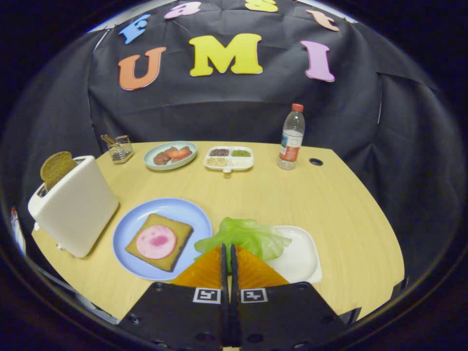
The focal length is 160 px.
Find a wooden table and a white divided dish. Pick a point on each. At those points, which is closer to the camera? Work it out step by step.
Wooden table: at (308, 200), depth ~ 36.7 cm
White divided dish: at (229, 158), depth ~ 52.0 cm
Comparison: 36.7 < 52.0
Answer: wooden table
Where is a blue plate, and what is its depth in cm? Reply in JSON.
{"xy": [140, 222], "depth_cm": 28.3}
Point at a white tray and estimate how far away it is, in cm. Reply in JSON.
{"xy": [300, 258], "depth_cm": 21.7}
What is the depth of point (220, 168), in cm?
47.3
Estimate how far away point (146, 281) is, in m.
0.175
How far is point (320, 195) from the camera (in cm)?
37.9
